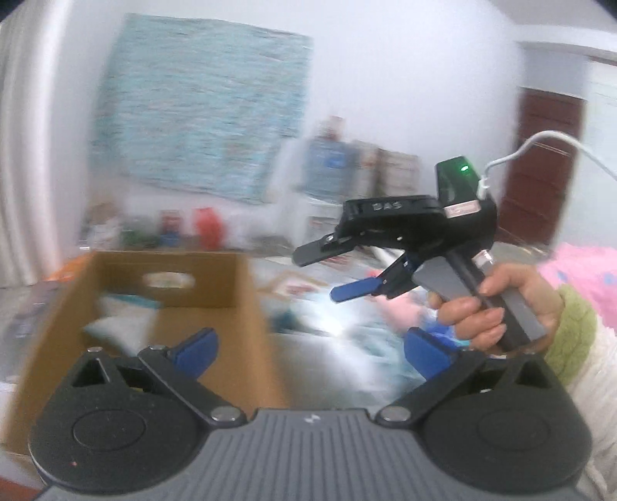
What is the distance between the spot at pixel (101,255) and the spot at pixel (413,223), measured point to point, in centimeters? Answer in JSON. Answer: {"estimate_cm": 47.9}
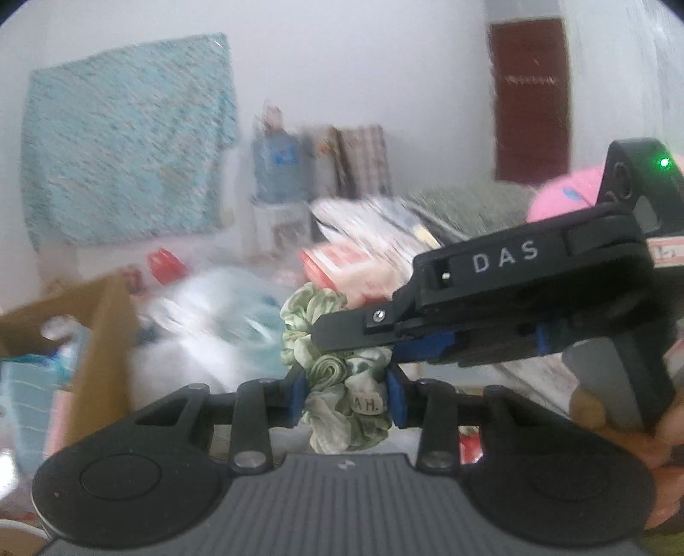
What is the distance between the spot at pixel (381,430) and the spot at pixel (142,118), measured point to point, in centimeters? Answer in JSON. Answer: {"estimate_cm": 188.3}
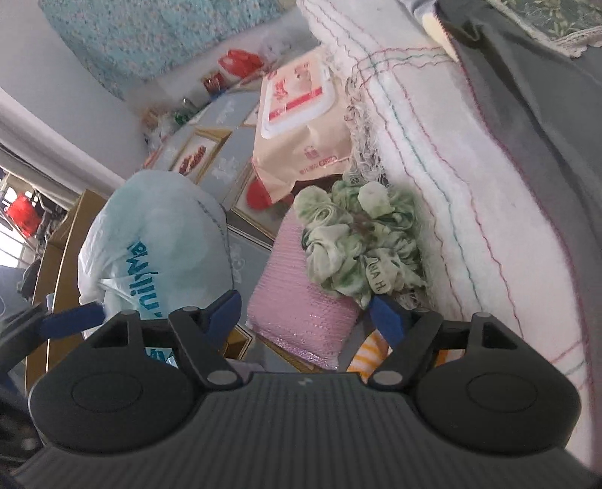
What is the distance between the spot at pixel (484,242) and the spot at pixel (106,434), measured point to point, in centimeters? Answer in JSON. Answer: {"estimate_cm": 16.3}
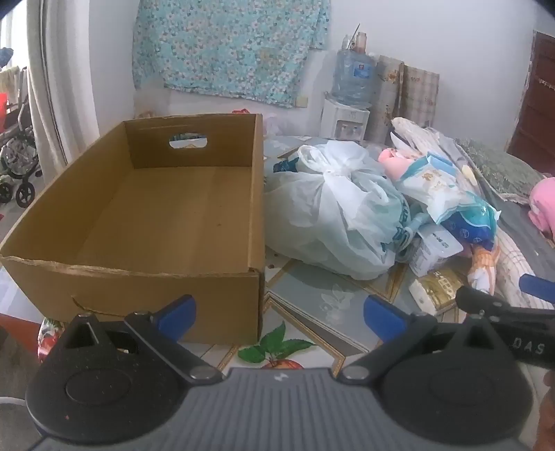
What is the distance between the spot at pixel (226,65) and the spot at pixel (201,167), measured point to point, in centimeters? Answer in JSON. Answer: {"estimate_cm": 143.7}
